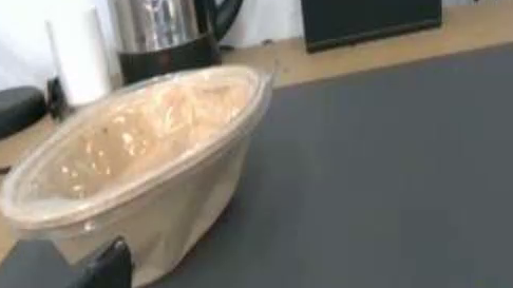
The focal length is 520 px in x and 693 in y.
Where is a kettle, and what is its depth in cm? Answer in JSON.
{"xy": [169, 22], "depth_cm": 71.1}
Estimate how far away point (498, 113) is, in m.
0.45
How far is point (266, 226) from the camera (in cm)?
35.6
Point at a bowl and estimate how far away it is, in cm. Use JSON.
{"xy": [140, 184], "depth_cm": 26.5}
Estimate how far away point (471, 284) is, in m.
0.27
